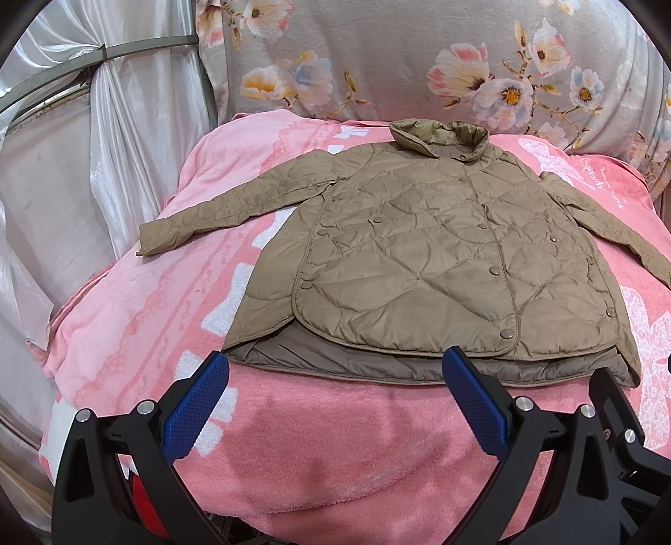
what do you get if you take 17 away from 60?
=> 43
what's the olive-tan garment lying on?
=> a pink blanket
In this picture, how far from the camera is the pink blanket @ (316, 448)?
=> approx. 18.4 centimeters
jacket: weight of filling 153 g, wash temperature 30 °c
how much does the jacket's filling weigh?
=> 153 g
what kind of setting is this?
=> It looks like a bed or similar padded surface, with pale curtain-like fabric to the left and floral fabric behind.
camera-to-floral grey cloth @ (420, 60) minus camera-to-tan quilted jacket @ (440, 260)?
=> approx. 21.2 centimeters
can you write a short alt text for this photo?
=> A quilted jacket lies spread out on a pink blanket, with black and blue gripper fingers in the foreground.
